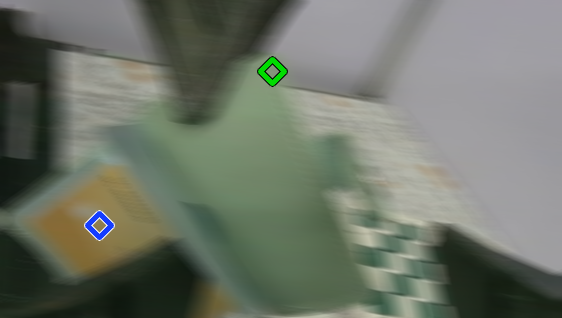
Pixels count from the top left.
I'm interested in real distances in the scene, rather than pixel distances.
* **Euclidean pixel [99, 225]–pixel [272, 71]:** 9.9 cm
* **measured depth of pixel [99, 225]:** 17.3 cm
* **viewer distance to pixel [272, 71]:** 14.7 cm
